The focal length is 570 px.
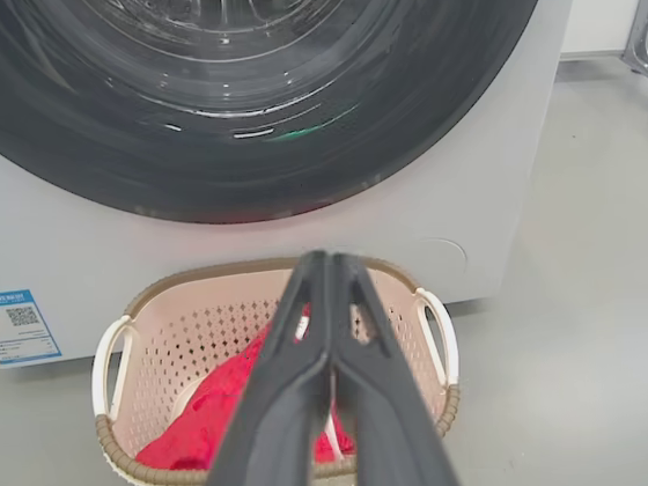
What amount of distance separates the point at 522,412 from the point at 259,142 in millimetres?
402

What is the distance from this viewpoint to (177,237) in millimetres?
542

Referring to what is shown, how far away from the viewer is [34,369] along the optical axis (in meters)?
0.649

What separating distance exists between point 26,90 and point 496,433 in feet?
1.752

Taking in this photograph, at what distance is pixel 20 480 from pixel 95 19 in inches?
17.18

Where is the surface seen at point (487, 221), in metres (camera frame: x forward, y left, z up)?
(0.612, -0.177, 0.022)

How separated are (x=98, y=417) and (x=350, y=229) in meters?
0.285

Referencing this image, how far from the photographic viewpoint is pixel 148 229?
1.739 ft

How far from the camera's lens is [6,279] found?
1.761ft

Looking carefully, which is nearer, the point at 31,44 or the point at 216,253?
the point at 31,44

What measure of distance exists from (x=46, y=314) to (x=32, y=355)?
6.8cm

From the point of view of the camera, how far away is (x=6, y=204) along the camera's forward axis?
48.5 centimetres

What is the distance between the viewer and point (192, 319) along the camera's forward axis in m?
0.581

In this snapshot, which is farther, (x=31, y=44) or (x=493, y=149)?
(x=493, y=149)

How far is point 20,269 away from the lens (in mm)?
530

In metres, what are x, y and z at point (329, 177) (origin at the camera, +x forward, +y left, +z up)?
(0.477, -0.005, 0.054)

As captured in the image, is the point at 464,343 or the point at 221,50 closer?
the point at 221,50

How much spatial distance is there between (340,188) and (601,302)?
443 mm

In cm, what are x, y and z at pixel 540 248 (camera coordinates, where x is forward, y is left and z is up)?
(81.5, -31.2, -0.9)

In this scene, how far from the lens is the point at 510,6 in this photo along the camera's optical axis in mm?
410

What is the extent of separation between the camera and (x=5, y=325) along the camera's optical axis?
0.573 m
